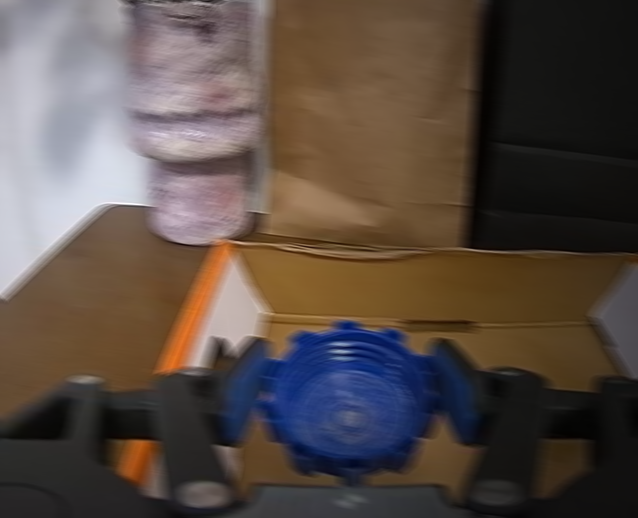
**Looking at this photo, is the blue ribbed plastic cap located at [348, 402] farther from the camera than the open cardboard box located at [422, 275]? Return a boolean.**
False

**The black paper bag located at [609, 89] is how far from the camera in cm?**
Approx. 37.1 cm

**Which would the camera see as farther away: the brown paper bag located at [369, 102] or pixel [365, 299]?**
The brown paper bag located at [369, 102]

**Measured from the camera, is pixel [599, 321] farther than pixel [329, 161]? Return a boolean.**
False

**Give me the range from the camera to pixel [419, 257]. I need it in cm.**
Approx. 36.0 cm

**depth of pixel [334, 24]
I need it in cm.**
Approx. 43.9 cm

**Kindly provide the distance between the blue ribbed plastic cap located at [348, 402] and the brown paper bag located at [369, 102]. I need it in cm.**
Approx. 37.2 cm

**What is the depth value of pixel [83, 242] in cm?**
Approx. 50.7 cm

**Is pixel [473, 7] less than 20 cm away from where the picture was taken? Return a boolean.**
False

